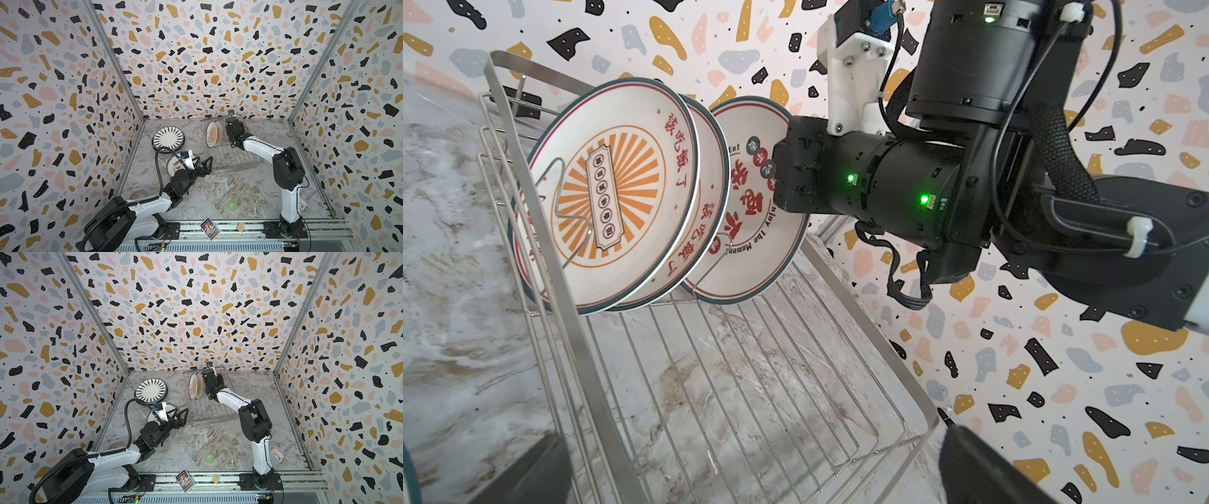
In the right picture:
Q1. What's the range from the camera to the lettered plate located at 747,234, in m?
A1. Its depth is about 0.384 metres.

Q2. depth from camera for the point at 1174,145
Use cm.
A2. I'd estimate 66.0 centimetres.

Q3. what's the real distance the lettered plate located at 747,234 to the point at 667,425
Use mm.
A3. Roughly 179 millimetres.

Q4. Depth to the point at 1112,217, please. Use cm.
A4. Looks like 18.2 centimetres.

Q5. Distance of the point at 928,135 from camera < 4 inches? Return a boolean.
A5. False

